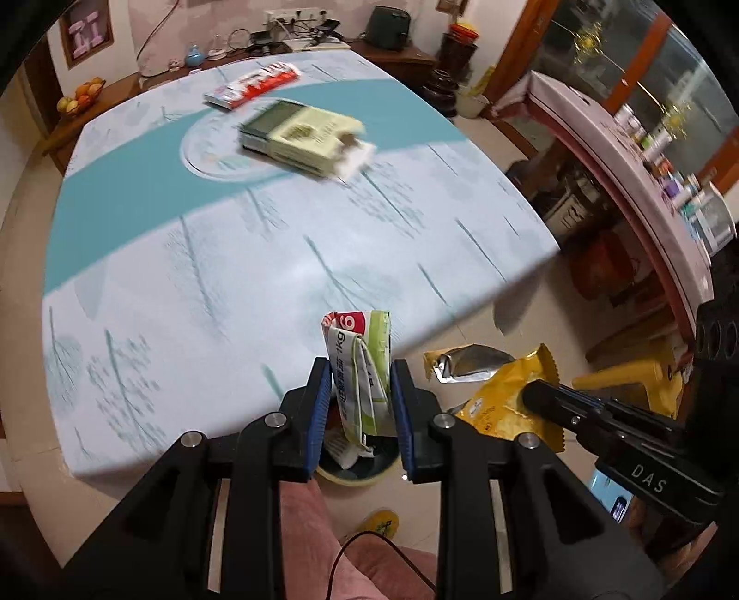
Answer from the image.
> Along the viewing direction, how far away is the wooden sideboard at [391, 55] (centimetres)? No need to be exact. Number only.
128
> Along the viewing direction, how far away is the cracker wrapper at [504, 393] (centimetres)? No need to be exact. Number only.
13
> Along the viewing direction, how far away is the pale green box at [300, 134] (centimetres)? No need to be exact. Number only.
29
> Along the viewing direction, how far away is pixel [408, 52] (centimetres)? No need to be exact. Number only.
137
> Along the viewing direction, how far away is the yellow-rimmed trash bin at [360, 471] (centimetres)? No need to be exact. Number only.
61
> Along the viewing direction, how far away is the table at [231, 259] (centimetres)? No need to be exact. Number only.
24
